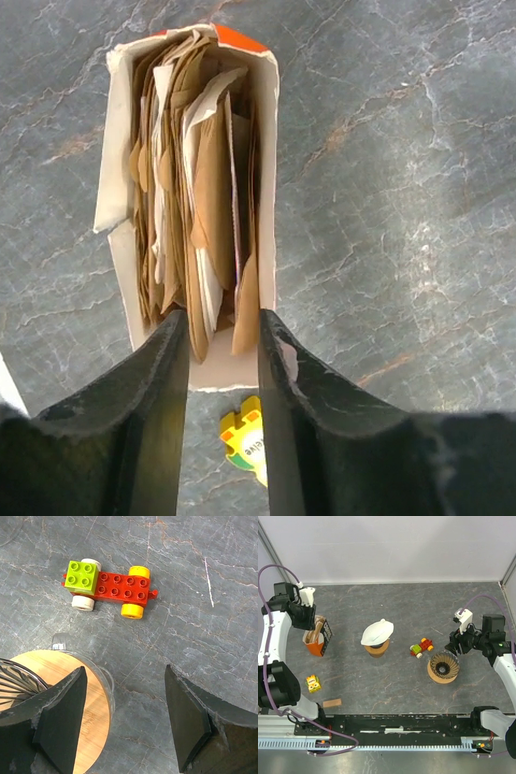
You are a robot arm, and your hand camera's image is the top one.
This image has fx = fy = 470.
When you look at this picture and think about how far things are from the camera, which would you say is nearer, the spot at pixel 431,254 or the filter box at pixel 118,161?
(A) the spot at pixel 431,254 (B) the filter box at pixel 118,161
(B) the filter box at pixel 118,161
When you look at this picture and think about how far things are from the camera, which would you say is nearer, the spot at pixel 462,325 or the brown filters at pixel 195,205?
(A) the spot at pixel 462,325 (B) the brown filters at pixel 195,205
(B) the brown filters at pixel 195,205
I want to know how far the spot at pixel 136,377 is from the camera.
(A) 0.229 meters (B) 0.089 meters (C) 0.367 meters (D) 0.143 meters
(B) 0.089 meters
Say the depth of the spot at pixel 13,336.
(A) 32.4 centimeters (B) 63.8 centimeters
(A) 32.4 centimeters
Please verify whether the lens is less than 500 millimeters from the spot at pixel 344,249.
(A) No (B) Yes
(B) Yes
